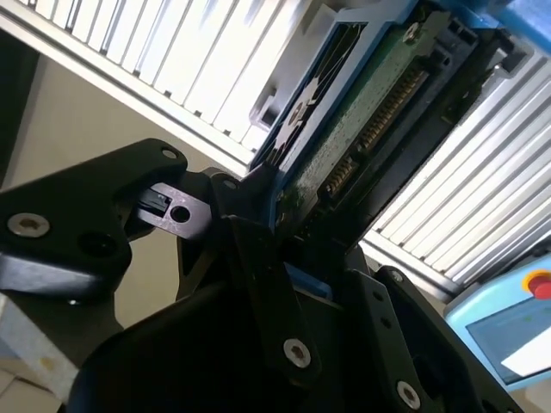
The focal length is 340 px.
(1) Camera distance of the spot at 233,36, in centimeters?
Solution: Its depth is about 37.1 cm.
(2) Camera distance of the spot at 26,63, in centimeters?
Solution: Its depth is about 123.2 cm.
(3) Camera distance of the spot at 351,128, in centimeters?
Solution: Its depth is about 10.8 cm.
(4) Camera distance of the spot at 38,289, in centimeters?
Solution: Its depth is about 6.3 cm.
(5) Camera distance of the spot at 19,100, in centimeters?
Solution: Its depth is about 131.2 cm.
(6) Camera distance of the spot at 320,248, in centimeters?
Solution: Its depth is about 11.4 cm.
